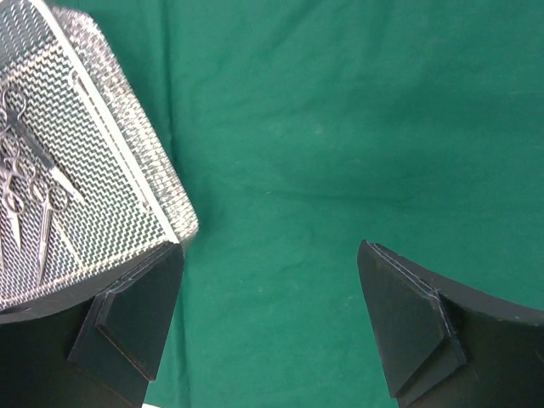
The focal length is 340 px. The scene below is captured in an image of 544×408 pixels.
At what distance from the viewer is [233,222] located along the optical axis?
0.335 m

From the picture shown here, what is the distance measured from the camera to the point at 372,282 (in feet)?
0.422

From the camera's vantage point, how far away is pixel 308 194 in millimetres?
313

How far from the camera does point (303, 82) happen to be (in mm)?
284

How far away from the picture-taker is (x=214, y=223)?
33.8cm

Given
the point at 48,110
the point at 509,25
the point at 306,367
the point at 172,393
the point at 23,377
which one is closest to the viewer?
the point at 23,377

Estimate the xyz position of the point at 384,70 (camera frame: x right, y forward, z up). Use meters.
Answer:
(0.093, 0.270, 0.108)

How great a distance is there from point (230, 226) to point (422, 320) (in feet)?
0.860

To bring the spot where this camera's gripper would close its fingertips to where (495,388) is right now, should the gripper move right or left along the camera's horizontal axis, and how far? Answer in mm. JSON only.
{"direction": "right", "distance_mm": 45}

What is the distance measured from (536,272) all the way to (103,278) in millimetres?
354

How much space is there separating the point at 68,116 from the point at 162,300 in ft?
0.935

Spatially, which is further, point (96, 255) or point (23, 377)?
point (96, 255)

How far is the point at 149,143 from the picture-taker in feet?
0.976

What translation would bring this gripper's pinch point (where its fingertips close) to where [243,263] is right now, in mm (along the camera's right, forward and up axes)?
(-25, 197, -43)

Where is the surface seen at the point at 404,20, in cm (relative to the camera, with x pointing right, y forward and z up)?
(10.4, 25.7, 14.2)

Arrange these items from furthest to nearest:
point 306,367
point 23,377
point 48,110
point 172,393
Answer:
point 172,393, point 306,367, point 48,110, point 23,377

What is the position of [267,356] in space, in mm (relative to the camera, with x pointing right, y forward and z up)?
(-3, 378, -174)

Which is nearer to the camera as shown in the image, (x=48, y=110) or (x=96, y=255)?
(x=48, y=110)

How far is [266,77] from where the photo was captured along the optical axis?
0.288m

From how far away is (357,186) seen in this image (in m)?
0.303

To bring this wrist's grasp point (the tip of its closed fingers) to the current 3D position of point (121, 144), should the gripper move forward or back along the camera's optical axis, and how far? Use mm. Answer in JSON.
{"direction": "forward", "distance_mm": 110}

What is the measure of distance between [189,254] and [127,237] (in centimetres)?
6.9

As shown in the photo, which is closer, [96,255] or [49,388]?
[49,388]

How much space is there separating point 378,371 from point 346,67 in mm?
309

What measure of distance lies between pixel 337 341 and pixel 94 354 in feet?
1.045

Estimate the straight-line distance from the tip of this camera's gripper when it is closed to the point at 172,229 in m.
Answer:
0.149

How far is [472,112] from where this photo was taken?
269 mm
